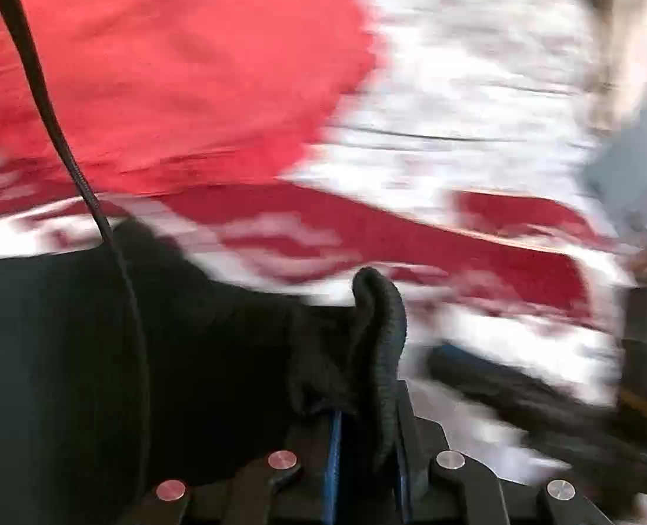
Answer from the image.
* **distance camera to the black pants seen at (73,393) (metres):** 0.128
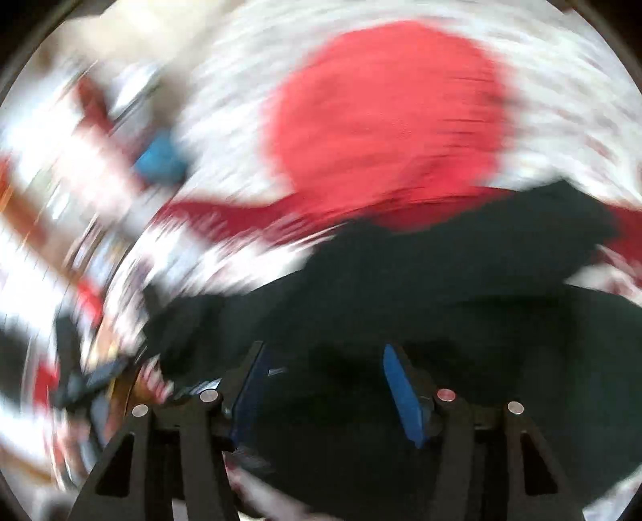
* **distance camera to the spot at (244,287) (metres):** 0.326
